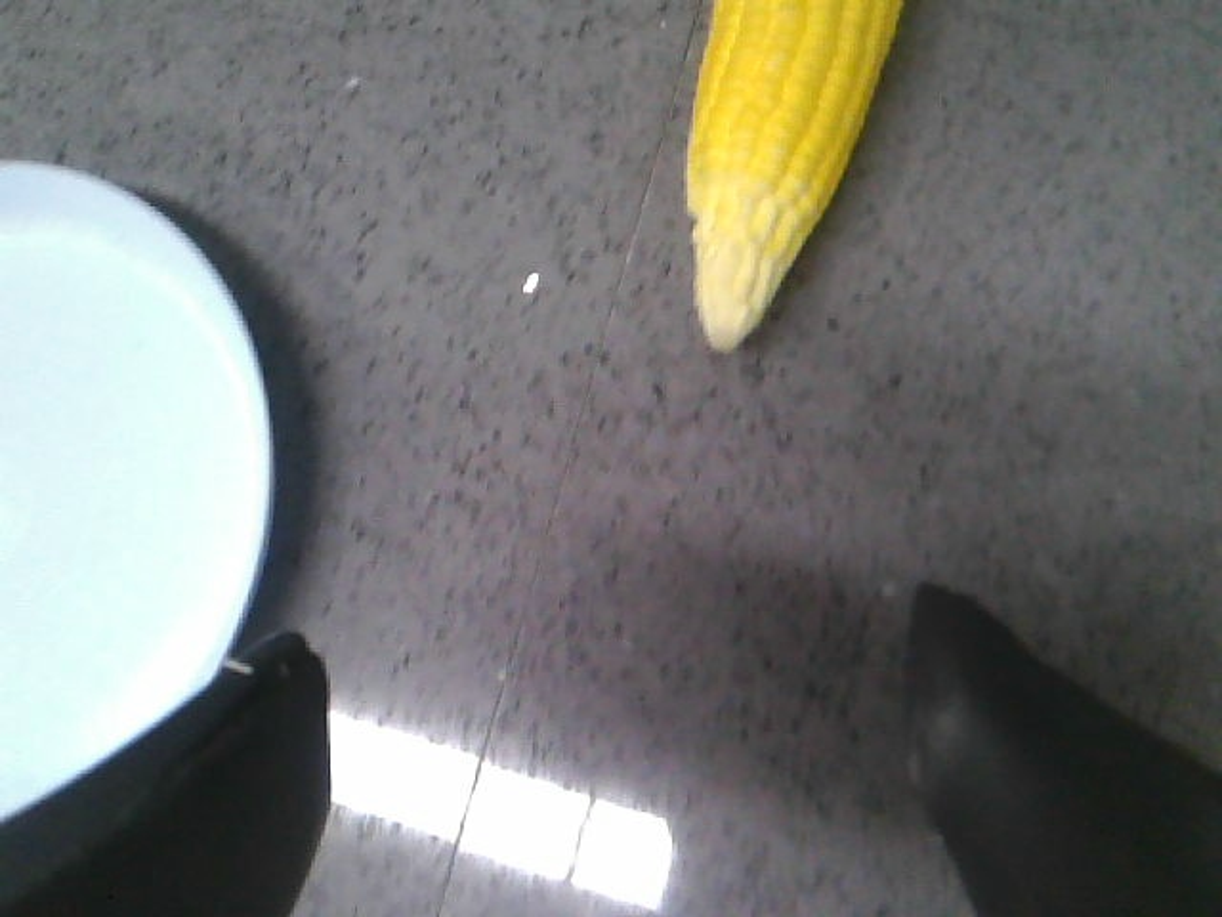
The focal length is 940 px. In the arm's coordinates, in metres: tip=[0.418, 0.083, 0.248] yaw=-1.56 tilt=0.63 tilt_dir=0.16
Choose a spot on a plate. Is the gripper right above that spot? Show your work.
Plate: at (134, 405)
Where the gripper would land: (684, 692)
Error right in the picture ≈ -0.151 m
Error up in the picture ≈ 0.082 m
Picture right, in the arm's axes = (cos(yaw), sin(yaw)) = (cos(-1.56), sin(-1.56)) = (0.011, -1.000)
Picture up, in the arm's axes = (-sin(yaw), cos(yaw)) = (1.000, 0.011)
Move = error right × picture right + error up × picture up = -0.151 × (0.011, -1.000) + 0.082 × (1.000, 0.011) = (0.080, 0.152) m
Target = tip + move = (0.418, 0.083) + (0.080, 0.152) = (0.498, 0.235) m
Distance to move = √(0.080² + 0.152²) = 0.172 m
Lined up (within 0.02 m)? 0.172 ≥ 0.02, so no
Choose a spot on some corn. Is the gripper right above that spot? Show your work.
Corn: at (791, 67)
Where the gripper would land: (684, 692)
Error right in the picture ≈ 0.035 m
Error up in the picture ≈ 0.146 m
Picture right, in the arm's axes = (cos(yaw), sin(yaw)) = (cos(-1.56), sin(-1.56)) = (0.011, -1.000)
Picture up, in the arm's axes = (-sin(yaw), cos(yaw)) = (1.000, 0.011)
Move = error right × picture right + error up × picture up = 0.035 × (0.011, -1.000) + 0.146 × (1.000, 0.011) = (0.146, -0.033) m
Target = tip + move = (0.418, 0.083) + (0.146, -0.033) = (0.564, 0.050) m
Distance to move = √(0.146² + (-0.033)²) = 0.150 m
Lined up (within 0.02 m)? 0.150 ≥ 0.02, so no
